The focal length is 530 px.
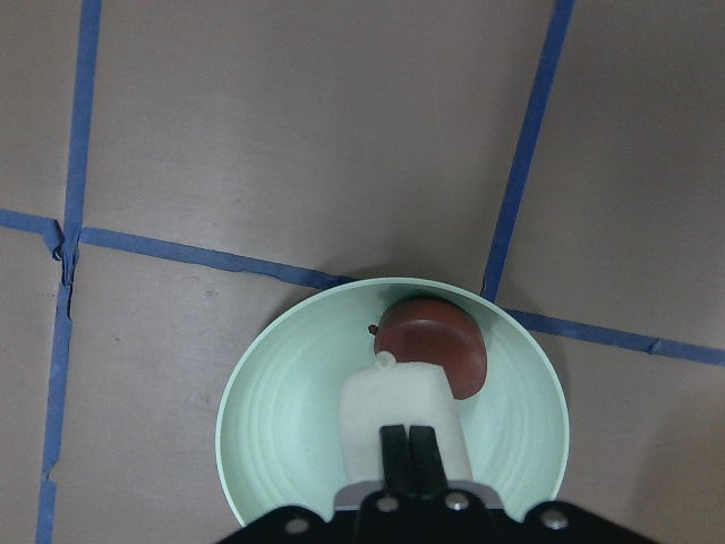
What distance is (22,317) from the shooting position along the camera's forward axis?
304 millimetres

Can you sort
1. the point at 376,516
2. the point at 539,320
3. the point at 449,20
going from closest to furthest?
the point at 376,516
the point at 449,20
the point at 539,320

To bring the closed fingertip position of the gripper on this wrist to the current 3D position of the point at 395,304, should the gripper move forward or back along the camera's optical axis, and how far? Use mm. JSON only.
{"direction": "forward", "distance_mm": 128}

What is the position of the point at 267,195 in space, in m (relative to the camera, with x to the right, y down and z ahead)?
(-0.054, -0.044, 0.292)

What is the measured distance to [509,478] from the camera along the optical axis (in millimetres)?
318

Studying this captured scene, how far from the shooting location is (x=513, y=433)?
1.028ft

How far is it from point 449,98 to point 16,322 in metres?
0.277

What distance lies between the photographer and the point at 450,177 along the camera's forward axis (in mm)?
292

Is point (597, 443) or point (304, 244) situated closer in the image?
point (304, 244)

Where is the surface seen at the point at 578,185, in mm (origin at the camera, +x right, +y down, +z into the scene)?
(119, -50, 293)

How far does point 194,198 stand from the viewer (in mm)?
292

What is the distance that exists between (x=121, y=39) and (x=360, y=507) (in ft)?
0.881

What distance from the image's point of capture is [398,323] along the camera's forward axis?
271mm

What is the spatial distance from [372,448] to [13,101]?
0.267 meters

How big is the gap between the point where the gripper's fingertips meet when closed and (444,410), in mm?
25

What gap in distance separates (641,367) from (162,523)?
0.312m

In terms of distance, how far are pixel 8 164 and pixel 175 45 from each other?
113 mm

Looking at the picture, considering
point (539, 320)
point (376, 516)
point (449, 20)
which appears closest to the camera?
point (376, 516)

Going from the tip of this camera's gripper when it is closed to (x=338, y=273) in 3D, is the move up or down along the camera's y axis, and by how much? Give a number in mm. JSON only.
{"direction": "up", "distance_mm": 58}

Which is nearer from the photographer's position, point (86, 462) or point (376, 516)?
point (376, 516)

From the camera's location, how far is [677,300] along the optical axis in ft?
1.009

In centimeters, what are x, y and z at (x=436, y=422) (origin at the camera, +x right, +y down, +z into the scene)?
(2.3, 4.8, 17.0)

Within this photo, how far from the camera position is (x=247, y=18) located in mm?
274

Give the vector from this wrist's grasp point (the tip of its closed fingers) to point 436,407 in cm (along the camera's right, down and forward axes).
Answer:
(1.1, -1.3, 1.6)

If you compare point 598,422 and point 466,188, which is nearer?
point 466,188

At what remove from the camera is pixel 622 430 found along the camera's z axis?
0.324m

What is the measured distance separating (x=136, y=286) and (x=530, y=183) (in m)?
0.231
